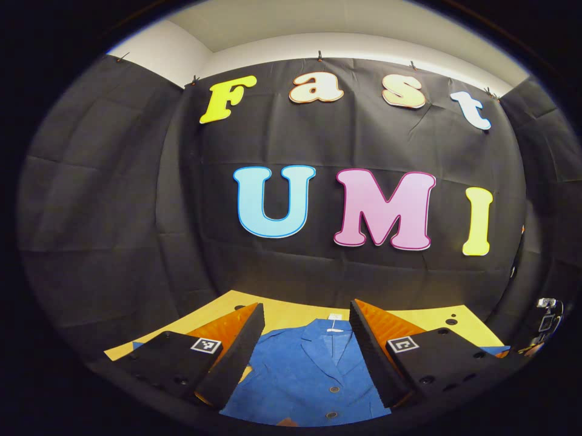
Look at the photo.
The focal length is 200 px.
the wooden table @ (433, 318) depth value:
18.7 inches
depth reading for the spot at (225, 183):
29.9 inches
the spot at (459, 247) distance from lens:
17.5 inches
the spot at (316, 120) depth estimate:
23.4 inches
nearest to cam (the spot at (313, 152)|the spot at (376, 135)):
the spot at (376, 135)
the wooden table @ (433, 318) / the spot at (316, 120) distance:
36.3 inches
